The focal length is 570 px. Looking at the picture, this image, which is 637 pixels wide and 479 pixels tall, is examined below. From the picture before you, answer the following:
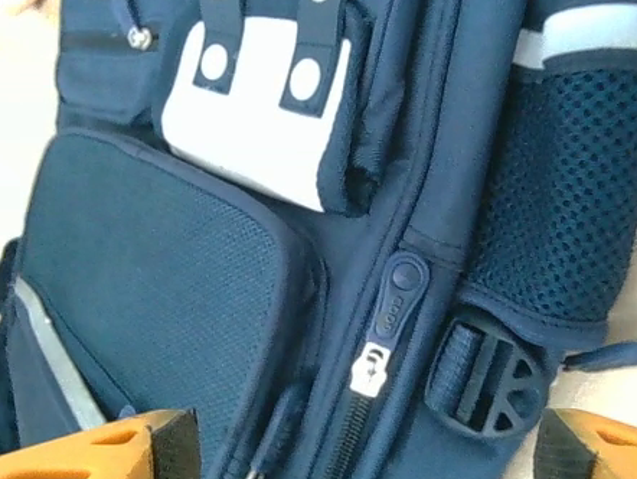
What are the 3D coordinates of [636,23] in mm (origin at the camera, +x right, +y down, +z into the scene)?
(74, -50, 124)

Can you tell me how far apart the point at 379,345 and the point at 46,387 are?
19.0 cm

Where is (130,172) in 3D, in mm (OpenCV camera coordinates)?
(-84, -30, 260)

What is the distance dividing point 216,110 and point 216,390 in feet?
0.331

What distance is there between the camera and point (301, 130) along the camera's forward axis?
17.8cm

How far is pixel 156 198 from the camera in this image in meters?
0.241

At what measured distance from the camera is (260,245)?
0.190 meters

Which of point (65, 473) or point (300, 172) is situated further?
point (300, 172)

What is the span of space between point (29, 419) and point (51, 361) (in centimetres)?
3.6

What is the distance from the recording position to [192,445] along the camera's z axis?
0.094 meters

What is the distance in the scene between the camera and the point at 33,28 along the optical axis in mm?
604

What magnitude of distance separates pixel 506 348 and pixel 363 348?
0.138 feet

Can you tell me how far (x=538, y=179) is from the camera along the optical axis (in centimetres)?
14.4

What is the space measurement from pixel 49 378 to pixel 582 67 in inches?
10.49

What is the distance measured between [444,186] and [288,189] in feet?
0.173

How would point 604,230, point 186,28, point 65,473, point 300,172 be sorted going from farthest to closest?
point 186,28
point 300,172
point 604,230
point 65,473

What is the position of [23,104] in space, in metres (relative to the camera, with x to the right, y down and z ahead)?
(-0.298, -0.137, 0.596)

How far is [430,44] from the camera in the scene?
15.8 cm

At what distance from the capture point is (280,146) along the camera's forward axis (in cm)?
18.5

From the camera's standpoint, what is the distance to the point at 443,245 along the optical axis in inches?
6.17

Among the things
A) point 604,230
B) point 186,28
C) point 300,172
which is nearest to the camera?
point 604,230

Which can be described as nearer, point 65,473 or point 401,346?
point 65,473

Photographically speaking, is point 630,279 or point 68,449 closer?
point 68,449
